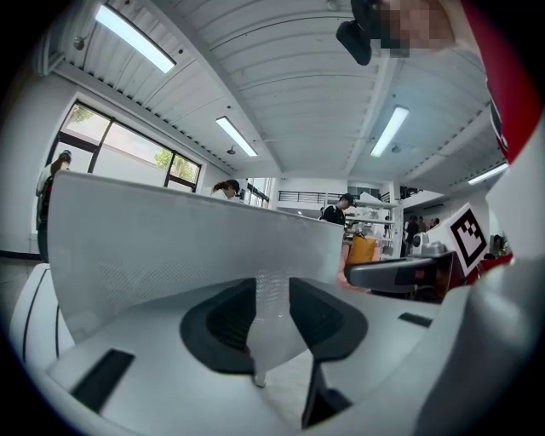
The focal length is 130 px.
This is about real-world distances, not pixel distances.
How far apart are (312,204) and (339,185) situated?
1.287 m

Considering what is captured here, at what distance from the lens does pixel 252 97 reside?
5.020 feet

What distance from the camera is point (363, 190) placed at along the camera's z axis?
516.0cm

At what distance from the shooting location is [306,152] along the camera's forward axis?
2978mm

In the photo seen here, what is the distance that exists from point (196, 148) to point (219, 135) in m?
0.817

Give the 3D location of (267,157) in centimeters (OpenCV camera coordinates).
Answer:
(-13.9, -166.1, 338.3)

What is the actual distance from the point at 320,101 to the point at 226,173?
3593 mm

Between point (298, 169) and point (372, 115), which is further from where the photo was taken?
point (298, 169)

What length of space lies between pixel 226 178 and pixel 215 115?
249.6 centimetres

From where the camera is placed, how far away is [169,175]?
101.76 inches

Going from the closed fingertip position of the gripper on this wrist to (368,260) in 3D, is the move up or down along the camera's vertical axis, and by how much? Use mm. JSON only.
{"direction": "down", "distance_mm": 573}

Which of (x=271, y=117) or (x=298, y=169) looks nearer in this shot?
(x=271, y=117)

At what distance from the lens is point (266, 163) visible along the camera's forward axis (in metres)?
3.814

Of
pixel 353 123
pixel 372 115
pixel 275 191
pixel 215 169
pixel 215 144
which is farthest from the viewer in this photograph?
pixel 275 191

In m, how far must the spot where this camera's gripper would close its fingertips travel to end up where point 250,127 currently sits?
2.515

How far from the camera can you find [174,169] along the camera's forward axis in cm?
266.9

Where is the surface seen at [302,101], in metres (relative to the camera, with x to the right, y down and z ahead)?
(0.454, -1.751, 1.542)

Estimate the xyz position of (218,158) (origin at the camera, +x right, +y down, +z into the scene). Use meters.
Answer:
(-1.692, -1.806, 3.632)

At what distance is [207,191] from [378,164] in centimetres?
465.4

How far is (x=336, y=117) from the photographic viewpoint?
5.690ft

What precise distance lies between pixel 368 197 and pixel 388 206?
2.810 m

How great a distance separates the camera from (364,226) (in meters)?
2.694

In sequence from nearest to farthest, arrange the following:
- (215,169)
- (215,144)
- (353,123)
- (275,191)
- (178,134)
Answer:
(353,123) < (178,134) < (215,144) < (215,169) < (275,191)

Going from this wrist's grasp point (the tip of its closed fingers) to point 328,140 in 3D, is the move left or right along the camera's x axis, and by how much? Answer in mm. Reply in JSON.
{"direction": "right", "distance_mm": 1178}

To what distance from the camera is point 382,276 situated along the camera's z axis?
0.342 ft

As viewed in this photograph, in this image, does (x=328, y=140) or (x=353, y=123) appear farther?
(x=328, y=140)

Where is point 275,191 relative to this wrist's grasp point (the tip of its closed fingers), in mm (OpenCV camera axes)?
(96, -1060, 4876)
